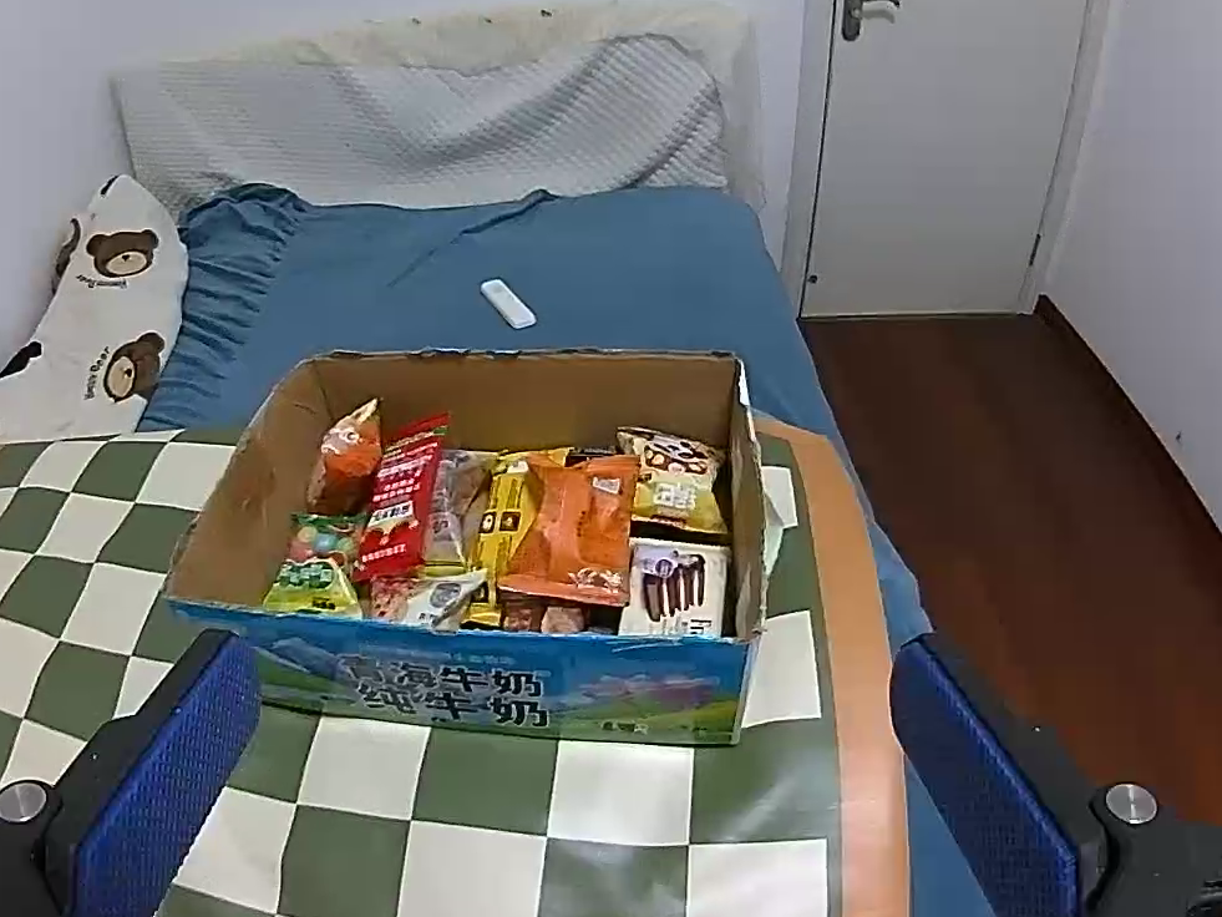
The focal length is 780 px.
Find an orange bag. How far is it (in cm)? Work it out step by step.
Location: (574, 551)
Edges: (563, 598), (572, 465)
Size in the image = √((572 - 563)² + (598 - 465)²) = 133 px
Physical size ≈ 8.7 cm
Depth = focal length × physical size / size in the image = 780 × 8.7 / 133 = 51.0 cm
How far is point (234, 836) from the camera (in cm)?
39.1
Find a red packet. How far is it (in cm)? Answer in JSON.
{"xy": [401, 495], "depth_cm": 52.9}
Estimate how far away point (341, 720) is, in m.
0.446
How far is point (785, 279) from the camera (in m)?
2.071
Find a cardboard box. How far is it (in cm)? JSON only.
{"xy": [574, 687], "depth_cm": 38.4}
